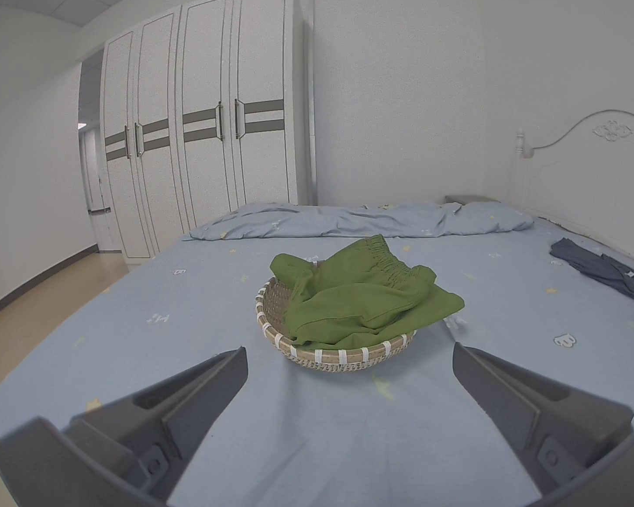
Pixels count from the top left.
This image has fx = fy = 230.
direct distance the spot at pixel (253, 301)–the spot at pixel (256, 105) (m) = 1.212
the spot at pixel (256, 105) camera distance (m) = 1.185
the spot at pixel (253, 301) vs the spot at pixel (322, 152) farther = spot at pixel (322, 152)
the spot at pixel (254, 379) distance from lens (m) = 0.305
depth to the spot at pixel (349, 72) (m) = 1.456
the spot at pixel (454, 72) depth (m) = 1.332
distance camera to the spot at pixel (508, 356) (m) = 0.268
